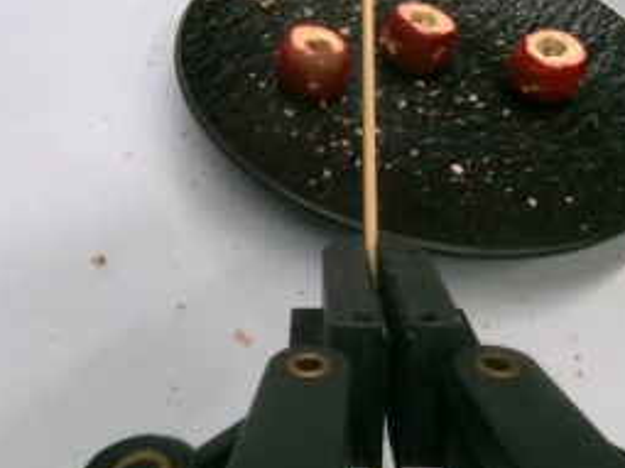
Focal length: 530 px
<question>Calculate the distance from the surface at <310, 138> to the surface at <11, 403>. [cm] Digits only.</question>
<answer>12.8</answer>
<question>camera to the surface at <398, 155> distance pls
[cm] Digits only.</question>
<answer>20.1</answer>
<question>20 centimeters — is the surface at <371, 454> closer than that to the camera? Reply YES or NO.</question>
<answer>YES</answer>
